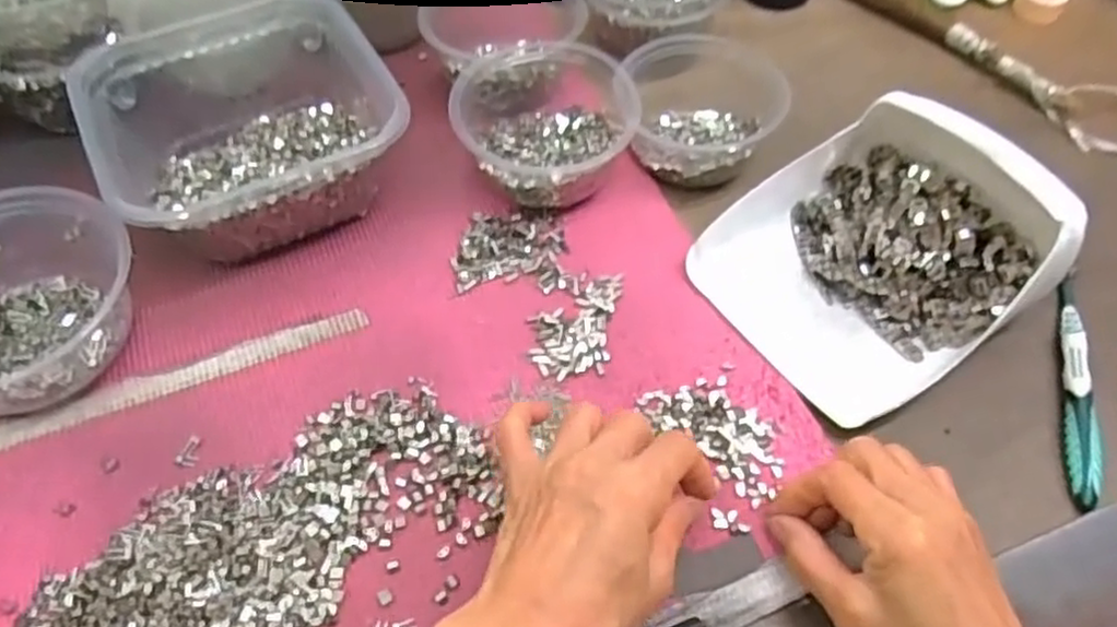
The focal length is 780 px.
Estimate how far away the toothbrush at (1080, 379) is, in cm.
43.9
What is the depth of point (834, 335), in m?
0.405
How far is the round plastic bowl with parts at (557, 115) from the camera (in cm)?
51.7
